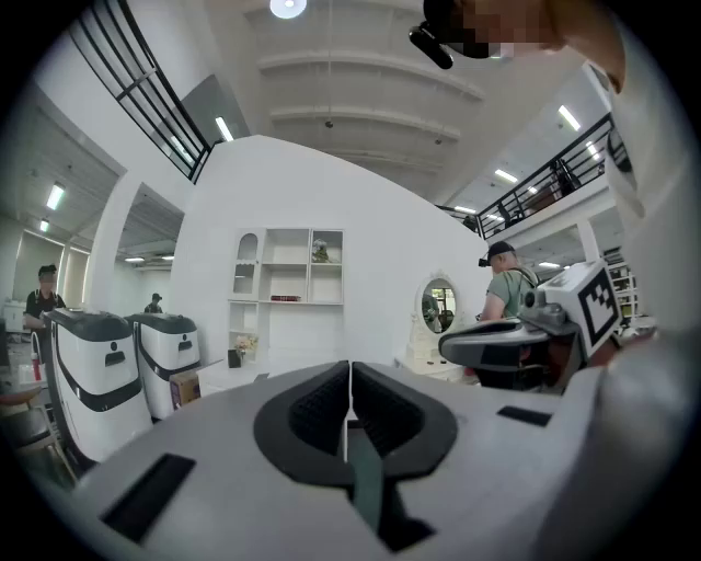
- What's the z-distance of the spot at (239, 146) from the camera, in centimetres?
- ~183.2 cm
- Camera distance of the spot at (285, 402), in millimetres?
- ~55 mm
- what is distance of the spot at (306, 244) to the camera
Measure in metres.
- ~1.618 m
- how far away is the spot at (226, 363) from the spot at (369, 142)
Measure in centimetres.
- ~579.7 cm
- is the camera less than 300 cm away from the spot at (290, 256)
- yes
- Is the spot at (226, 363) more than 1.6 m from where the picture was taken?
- no
